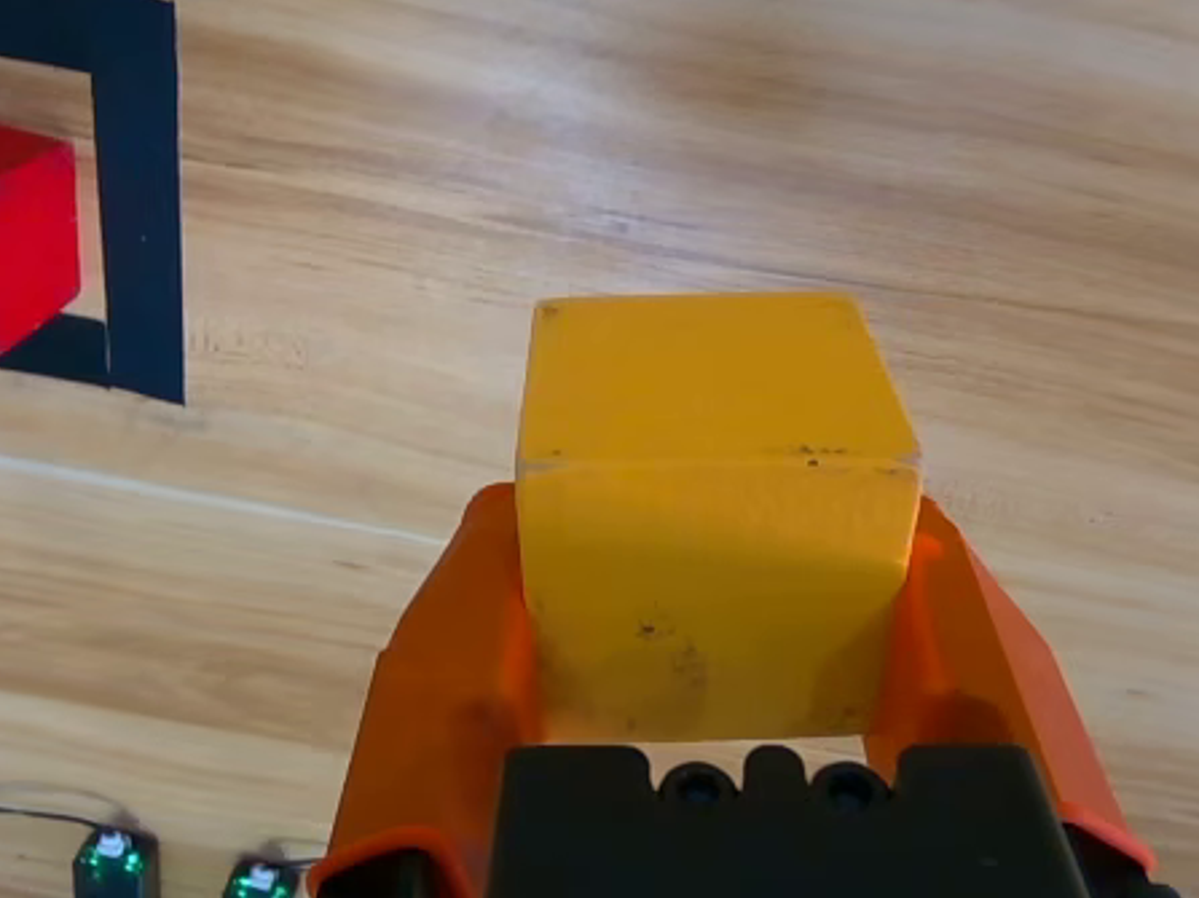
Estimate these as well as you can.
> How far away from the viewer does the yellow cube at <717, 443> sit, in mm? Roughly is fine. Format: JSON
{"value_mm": 112}
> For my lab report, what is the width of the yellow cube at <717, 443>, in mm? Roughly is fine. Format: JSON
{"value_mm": 43}
